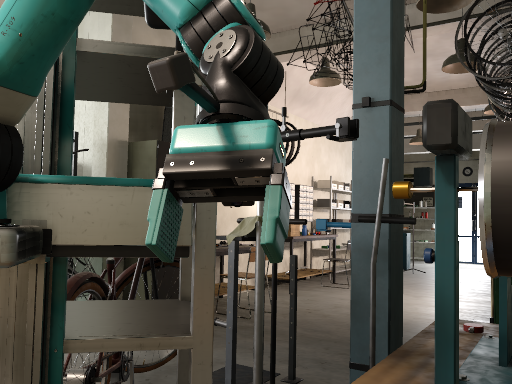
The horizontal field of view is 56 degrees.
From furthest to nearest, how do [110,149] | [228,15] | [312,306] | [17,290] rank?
[312,306] > [110,149] > [17,290] > [228,15]

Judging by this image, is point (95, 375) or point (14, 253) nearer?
point (14, 253)

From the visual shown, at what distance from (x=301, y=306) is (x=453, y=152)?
5802mm

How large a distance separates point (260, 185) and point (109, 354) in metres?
1.685

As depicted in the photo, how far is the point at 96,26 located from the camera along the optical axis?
191.07 inches

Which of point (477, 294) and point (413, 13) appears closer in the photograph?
point (413, 13)

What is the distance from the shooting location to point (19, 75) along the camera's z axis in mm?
618

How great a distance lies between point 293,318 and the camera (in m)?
3.337

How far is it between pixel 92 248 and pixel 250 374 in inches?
115.59

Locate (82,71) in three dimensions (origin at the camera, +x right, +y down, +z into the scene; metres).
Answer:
(-0.346, -0.240, 0.957)

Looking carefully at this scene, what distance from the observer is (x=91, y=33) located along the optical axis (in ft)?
16.041

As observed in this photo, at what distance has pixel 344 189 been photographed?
31.683 ft

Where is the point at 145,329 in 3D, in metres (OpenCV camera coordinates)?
(-0.205, 0.255, 0.891)

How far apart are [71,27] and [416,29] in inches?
219.48

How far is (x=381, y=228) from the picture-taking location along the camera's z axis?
114.48 inches

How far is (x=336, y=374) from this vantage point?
3494mm

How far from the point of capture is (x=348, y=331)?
15.914 feet

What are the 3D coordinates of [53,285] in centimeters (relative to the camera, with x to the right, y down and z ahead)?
(-34.0, 15.7, 80.6)

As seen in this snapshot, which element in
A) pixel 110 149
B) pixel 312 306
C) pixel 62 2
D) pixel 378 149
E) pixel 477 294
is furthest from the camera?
pixel 477 294

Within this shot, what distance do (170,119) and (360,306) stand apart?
3.311 meters

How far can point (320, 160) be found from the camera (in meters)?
9.601

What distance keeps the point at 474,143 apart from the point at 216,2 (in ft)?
43.309

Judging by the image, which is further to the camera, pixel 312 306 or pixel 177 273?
pixel 312 306
